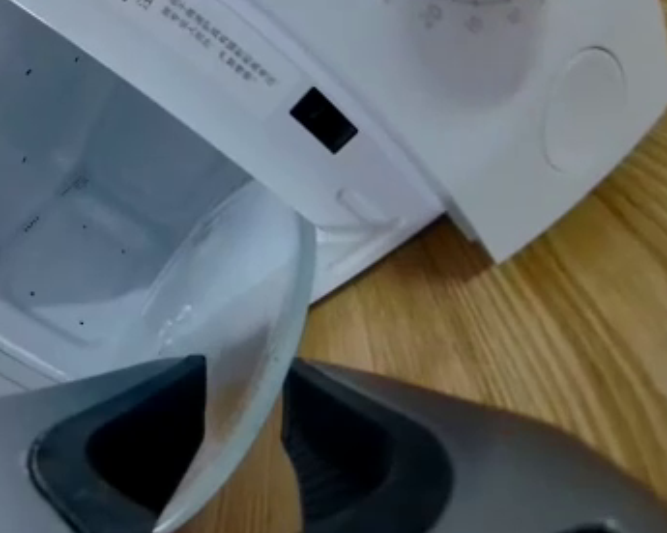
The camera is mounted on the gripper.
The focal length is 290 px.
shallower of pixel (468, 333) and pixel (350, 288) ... Pixel (468, 333)
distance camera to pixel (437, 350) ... 4.7 in
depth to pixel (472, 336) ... 4.4 in
